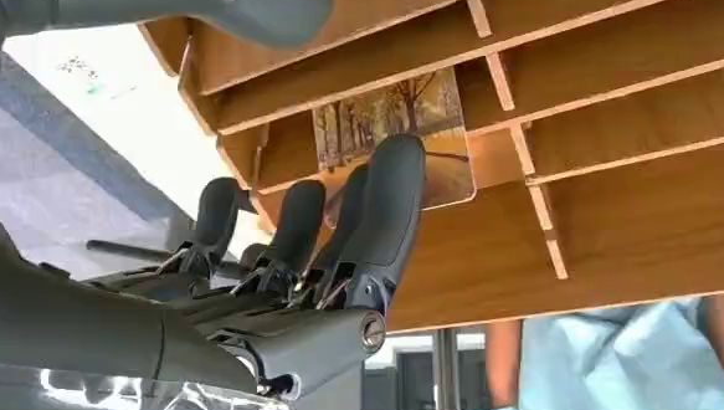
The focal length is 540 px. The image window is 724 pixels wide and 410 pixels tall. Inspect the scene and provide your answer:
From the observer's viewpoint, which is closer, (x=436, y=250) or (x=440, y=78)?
(x=440, y=78)

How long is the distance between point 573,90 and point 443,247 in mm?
103

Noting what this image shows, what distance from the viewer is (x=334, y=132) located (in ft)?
0.646

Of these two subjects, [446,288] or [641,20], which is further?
[446,288]

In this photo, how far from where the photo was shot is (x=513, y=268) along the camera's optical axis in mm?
231

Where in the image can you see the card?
(395, 126)

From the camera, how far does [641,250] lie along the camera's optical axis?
21.2 centimetres

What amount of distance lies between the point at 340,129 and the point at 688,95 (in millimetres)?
114

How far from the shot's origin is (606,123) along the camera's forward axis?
0.185 meters

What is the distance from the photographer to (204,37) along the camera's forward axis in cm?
19.6

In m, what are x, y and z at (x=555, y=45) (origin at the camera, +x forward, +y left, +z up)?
(0.178, -0.063, 0.052)

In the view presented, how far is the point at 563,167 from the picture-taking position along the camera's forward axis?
184mm

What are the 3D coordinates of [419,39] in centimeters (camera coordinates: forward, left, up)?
(17.1, -1.8, 5.3)

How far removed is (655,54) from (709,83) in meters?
0.029

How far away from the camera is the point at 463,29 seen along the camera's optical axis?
165 mm

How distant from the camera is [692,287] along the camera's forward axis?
0.198m

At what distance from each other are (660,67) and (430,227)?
12.5 cm
